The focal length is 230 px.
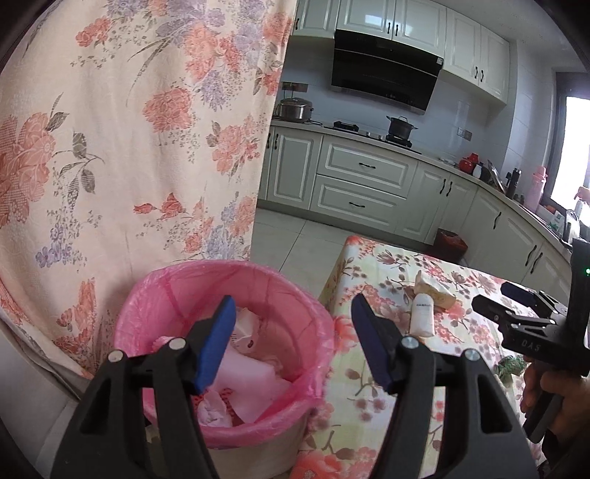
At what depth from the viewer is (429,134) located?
1.716 meters

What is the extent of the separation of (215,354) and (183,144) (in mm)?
320

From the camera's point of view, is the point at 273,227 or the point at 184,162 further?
the point at 273,227

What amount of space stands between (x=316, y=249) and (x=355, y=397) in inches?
54.94

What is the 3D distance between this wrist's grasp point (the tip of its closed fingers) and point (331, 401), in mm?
196

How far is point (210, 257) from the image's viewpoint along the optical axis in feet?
1.616

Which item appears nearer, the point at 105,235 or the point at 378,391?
the point at 105,235

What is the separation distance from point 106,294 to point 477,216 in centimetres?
202.9

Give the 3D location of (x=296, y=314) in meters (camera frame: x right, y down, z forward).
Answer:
(0.003, 0.095, 0.291)

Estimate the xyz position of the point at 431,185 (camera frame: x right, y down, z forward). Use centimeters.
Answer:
(106.7, -44.9, 148.9)

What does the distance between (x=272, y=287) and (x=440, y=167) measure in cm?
169.9

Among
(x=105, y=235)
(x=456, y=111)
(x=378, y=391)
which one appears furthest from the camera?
(x=456, y=111)

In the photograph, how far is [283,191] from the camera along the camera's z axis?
187.0 centimetres

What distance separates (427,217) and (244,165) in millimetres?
1624

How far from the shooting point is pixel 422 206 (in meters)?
1.593

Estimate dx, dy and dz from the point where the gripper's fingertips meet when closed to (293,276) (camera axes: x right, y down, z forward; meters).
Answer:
(0.000, 0.165, 1.219)

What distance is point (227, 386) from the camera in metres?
0.250

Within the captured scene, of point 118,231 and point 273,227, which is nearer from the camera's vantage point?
point 118,231

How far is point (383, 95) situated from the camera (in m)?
1.620

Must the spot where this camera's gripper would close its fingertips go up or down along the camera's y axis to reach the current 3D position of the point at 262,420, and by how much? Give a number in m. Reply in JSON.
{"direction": "down", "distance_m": 0.111}

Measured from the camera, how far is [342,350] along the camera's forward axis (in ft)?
0.972

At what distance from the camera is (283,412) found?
0.495 feet

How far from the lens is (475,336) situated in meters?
0.319

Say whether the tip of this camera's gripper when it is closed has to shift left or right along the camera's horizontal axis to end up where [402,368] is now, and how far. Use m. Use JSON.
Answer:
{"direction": "right", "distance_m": 0.039}

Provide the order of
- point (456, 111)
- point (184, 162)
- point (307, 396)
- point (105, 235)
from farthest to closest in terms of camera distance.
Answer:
point (456, 111), point (184, 162), point (105, 235), point (307, 396)

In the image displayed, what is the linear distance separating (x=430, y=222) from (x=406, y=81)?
49.13 inches

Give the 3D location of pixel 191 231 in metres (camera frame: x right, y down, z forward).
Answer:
(-0.189, -0.021, 0.390)
